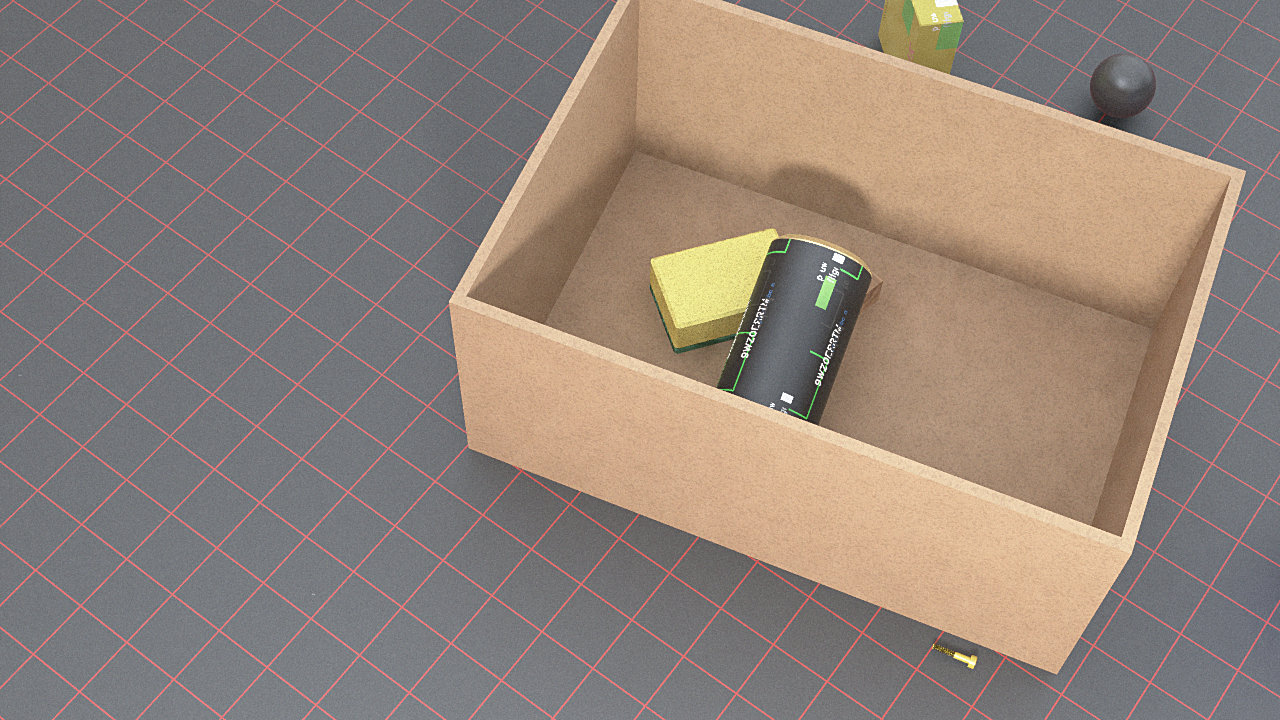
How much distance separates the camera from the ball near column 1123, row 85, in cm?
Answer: approximately 121.9 cm
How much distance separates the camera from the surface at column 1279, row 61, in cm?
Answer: approximately 128.4 cm
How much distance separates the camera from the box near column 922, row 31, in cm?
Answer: approximately 118.4 cm
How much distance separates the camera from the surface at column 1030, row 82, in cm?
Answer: approximately 126.9 cm
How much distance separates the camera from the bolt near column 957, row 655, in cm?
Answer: approximately 104.2 cm
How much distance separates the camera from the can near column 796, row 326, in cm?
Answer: approximately 105.9 cm
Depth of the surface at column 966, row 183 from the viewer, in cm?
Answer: approximately 111.7 cm
